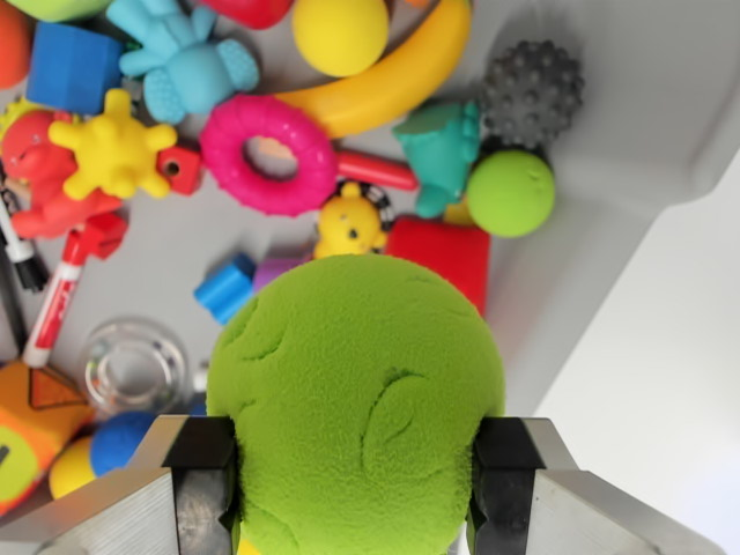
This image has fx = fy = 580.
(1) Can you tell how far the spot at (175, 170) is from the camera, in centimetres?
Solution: 42.2 centimetres
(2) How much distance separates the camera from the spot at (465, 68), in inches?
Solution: 16.6 inches
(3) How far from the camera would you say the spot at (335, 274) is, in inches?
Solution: 4.6 inches
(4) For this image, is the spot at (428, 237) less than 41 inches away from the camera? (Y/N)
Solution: Y
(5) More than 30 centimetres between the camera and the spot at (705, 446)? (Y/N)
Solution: Y
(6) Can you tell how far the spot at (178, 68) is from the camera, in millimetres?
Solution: 385 millimetres
